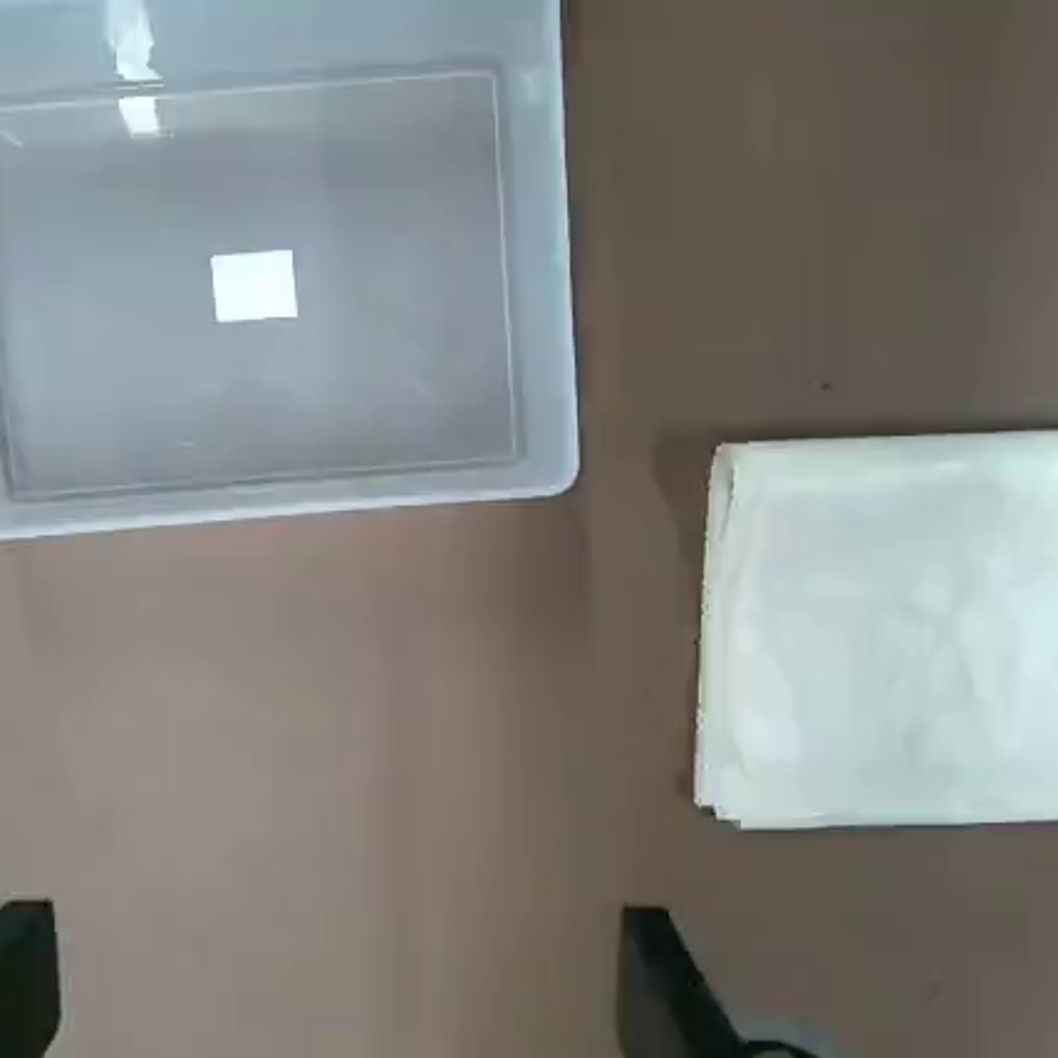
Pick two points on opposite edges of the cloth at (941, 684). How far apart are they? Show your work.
Physical size ≈ 23.2 cm
Opposite edges: (935, 437), (945, 821)
Size in pixels = √((945 - 935)² + (821 - 437)²) = 384 px
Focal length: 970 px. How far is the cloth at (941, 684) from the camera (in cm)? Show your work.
Distance from the camera = focal length × physical size / size in pixels = 970 × 23.2 / 384 = 58.6 cm
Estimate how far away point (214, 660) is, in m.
0.569
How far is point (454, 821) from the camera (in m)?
0.586
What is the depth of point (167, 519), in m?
0.462
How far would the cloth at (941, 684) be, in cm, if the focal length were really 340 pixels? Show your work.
Distance from the camera = focal length × physical size / size in pixels = 340 × 23.2 / 384 = 20.5 cm
